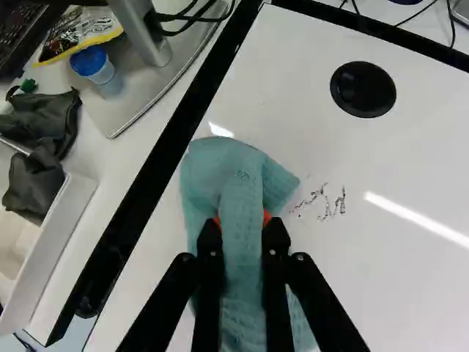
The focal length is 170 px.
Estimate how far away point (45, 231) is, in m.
0.222
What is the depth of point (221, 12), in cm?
31.9
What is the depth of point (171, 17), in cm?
25.2
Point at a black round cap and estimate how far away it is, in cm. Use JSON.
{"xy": [363, 89], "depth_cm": 23.5}
